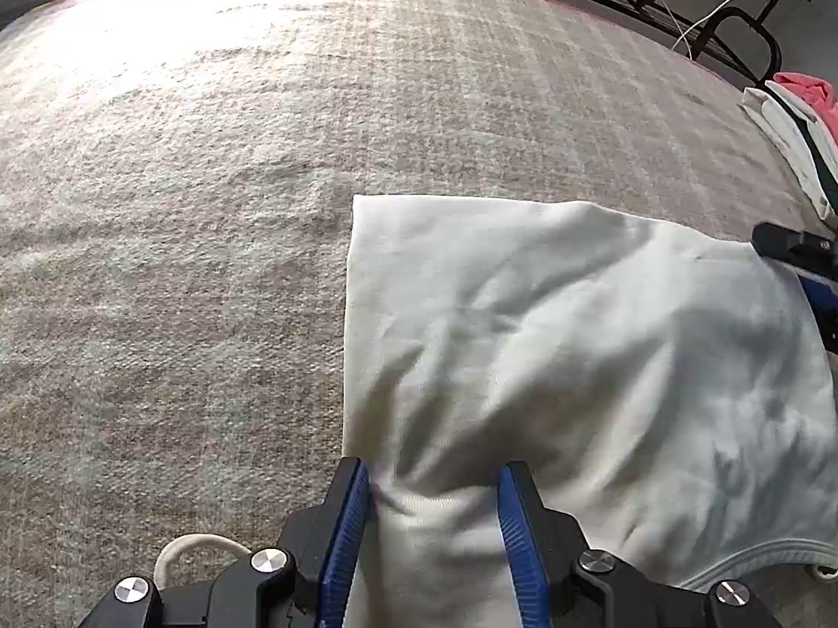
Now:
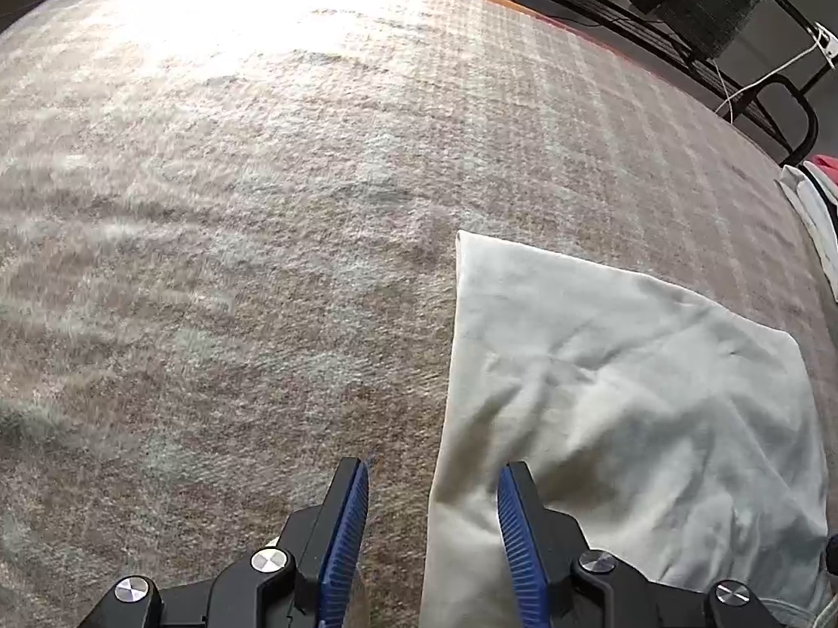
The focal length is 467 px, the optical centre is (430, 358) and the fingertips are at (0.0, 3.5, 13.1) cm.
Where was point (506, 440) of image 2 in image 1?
[409, 411]
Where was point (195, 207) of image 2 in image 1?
[99, 221]
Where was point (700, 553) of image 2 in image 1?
[677, 503]
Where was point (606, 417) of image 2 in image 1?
[534, 367]
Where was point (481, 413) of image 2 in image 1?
[379, 384]
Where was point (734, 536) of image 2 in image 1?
[722, 475]
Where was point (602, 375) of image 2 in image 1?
[527, 319]
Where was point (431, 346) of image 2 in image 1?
[335, 317]
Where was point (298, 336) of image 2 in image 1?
[197, 329]
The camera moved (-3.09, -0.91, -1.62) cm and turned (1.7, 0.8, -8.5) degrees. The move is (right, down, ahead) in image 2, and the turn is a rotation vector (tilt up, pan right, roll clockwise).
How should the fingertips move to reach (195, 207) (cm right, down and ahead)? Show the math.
In image 1: (99, 221)
Lens distortion: too large to triangulate
Estimated depth ≈ 16.0 cm
Right of the camera ≈ -9.3 cm
Down from the camera ≈ -5.9 cm
From the fingertips = (right, down, depth) - fingertips = (-9.3, -5.9, 16.0) - (0.0, 3.5, 13.1) = (-9.3, -9.4, 2.9) cm
Would closing now pinch that exact spot? no
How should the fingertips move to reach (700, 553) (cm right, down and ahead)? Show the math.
In image 1: (677, 503)
Lens distortion: too large to triangulate
Estimated depth ≈ 15.2 cm
Right of the camera ≈ 10.8 cm
Down from the camera ≈ 7.8 cm
From the fingertips = (right, down, depth) - fingertips = (10.8, 7.8, 15.2) - (0.0, 3.5, 13.1) = (10.8, 4.3, 2.1) cm
Would closing now pinch that exact spot? no
